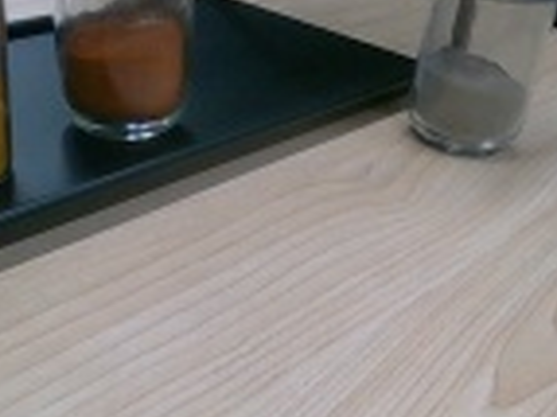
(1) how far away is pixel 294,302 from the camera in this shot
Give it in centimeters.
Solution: Roughly 30.0 cm.
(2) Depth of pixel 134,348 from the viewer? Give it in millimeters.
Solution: Roughly 266 mm.
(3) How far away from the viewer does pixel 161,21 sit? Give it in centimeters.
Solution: Roughly 36.6 cm.
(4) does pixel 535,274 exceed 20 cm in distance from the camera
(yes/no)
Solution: Yes.
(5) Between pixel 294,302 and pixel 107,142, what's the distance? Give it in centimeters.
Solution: Roughly 13.1 cm.
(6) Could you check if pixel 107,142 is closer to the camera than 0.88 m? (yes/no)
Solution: Yes.
